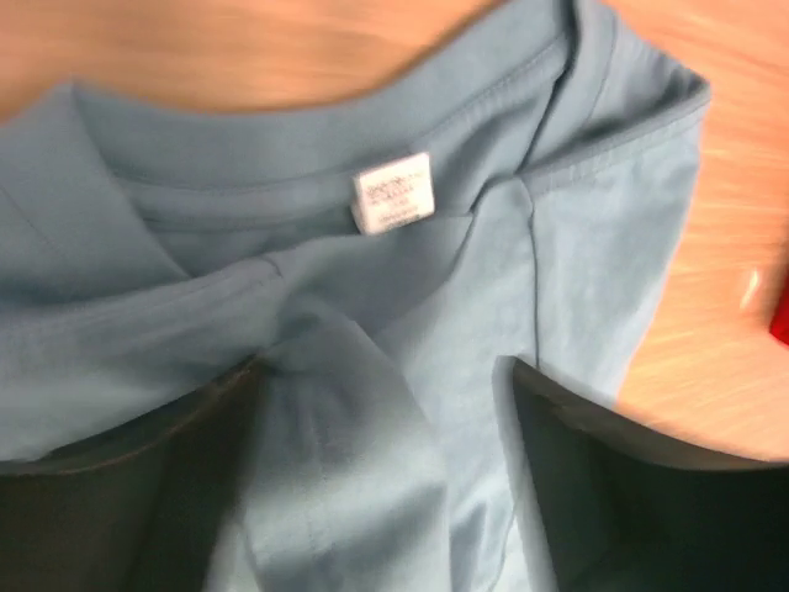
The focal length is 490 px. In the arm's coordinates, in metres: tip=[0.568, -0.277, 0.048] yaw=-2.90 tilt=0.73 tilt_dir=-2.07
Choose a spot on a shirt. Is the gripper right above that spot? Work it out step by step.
Shirt: pixel (176, 243)
Going straight down, the gripper lands at: (375, 350)
Gap right in the image: about -0.051 m
Gap up in the image: about 0.038 m
Image right, in the arm's axes = (cos(yaw), sin(yaw)) = (cos(-2.90), sin(-2.90)) = (-0.971, -0.239)
Image up, in the arm's axes = (-sin(yaw), cos(yaw)) = (0.239, -0.971)
Move = gap right * image right + gap up * image up = -0.051 * (-0.971, -0.239) + 0.038 * (0.239, -0.971) = (0.059, -0.025) m
Goal = tip + move = (0.568, -0.277) + (0.059, -0.025) = (0.627, -0.302) m
Distance to move = sqrt(0.059^2 + (-0.025)^2) = 0.064 m
Lined up (within 0.02 m)? 0.064 >= 0.02, so no
